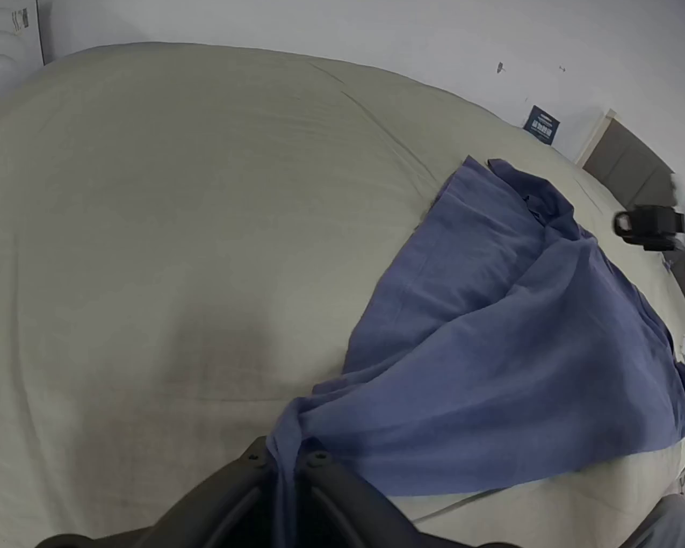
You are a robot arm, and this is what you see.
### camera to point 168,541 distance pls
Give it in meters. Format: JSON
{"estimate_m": 0.039}

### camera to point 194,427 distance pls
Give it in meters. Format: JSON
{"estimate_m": 0.107}

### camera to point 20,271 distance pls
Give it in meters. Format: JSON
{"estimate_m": 0.118}

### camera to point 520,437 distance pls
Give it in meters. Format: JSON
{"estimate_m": 0.150}

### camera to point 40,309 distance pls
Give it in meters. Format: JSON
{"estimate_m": 0.111}

